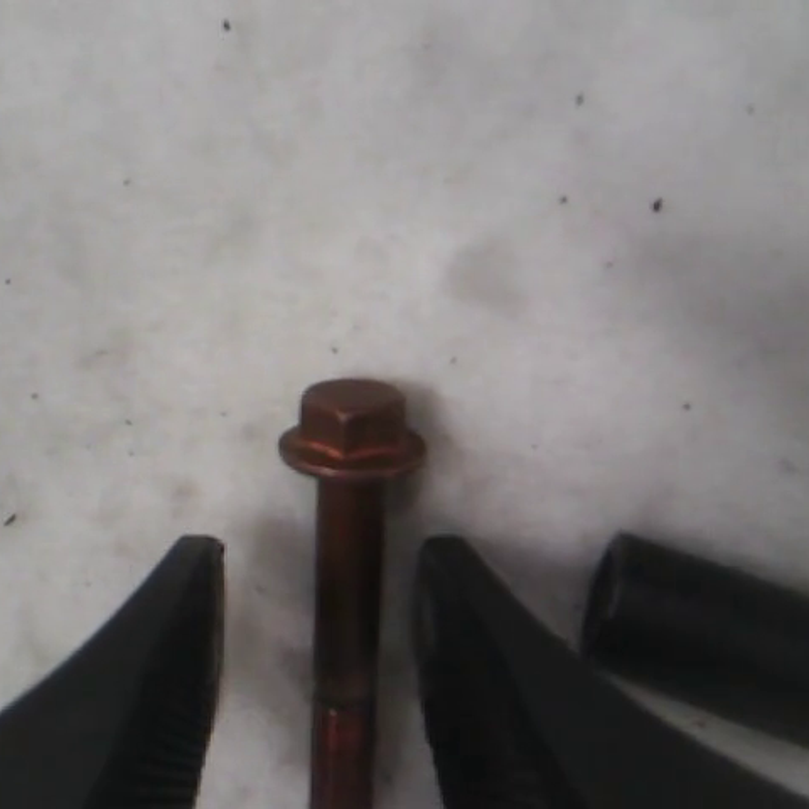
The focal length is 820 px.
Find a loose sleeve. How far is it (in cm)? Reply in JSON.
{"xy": [730, 648], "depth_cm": 9.8}
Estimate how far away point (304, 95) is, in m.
0.116
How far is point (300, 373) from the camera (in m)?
0.123
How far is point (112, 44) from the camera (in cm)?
12.3
